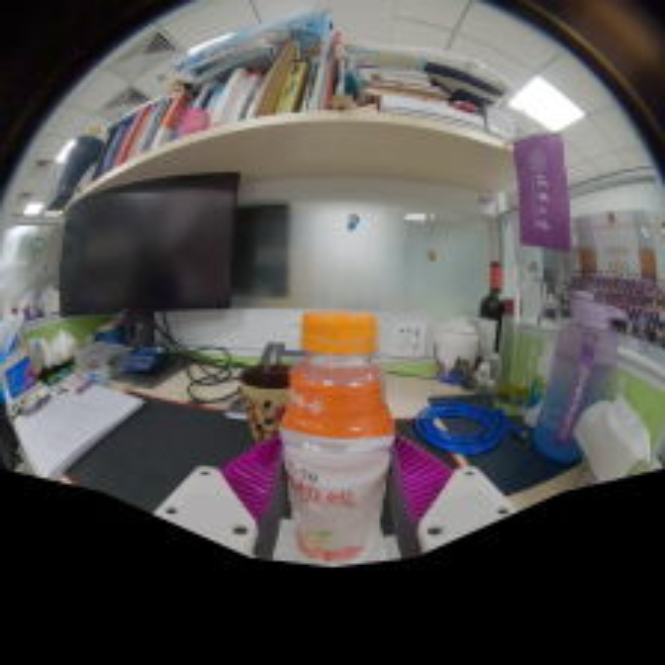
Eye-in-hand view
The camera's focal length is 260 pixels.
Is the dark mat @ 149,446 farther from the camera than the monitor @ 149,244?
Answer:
no
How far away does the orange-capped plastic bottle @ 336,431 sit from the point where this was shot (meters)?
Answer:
It's roughly 0.099 meters from the lens.
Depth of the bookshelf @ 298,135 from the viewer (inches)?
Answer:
Roughly 13.5 inches.
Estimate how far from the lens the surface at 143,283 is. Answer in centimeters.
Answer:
47.4 centimeters from the camera.
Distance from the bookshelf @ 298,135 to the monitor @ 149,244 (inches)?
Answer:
Just about 15.9 inches.
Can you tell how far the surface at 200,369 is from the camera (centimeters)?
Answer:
I'd estimate 58.4 centimeters.
